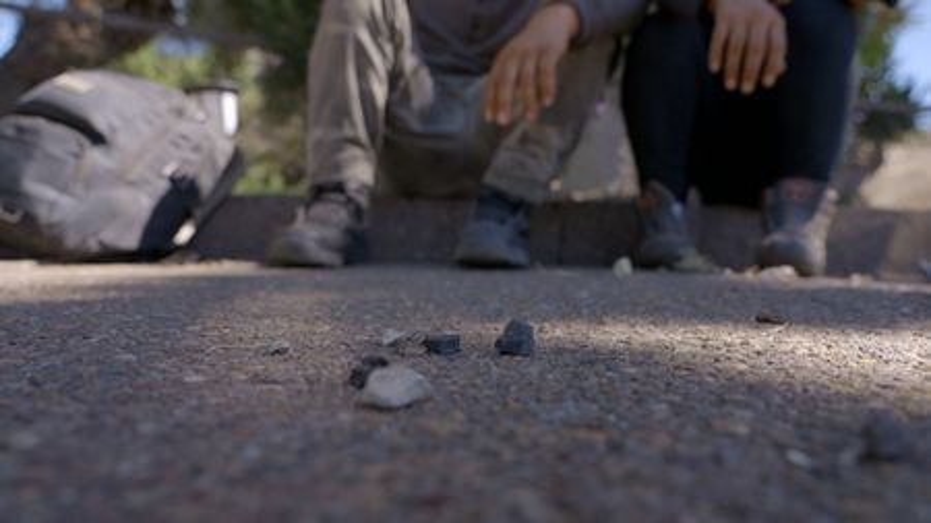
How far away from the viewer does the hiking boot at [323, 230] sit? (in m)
2.43 m.
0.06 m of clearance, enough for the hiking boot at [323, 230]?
Nope.
